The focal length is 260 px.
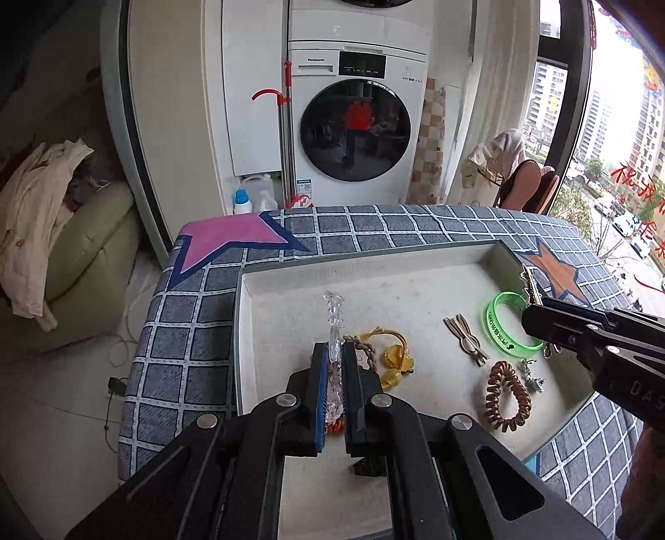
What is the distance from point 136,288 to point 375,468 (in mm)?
1221

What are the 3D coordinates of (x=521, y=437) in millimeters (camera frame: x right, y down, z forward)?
(150, 123, 138)

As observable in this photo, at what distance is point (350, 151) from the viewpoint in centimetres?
103.0

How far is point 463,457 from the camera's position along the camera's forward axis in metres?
0.050

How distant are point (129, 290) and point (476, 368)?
4.129 feet

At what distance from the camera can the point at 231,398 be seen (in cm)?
16.9

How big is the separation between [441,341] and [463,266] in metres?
0.113

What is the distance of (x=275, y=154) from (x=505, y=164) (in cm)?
95.8

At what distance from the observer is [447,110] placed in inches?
40.52

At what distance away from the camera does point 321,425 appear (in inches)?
2.84

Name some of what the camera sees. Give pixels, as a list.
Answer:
- clear faceted bead bracelet [335,332]

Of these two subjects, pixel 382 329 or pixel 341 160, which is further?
pixel 341 160

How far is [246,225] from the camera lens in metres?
0.312

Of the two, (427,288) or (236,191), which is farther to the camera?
(236,191)

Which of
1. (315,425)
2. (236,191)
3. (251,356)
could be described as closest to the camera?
(315,425)

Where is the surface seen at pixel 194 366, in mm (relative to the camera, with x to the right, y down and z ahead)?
(-118, 68, 184)

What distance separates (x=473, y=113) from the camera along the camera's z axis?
0.848m

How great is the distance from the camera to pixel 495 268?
10.46 inches
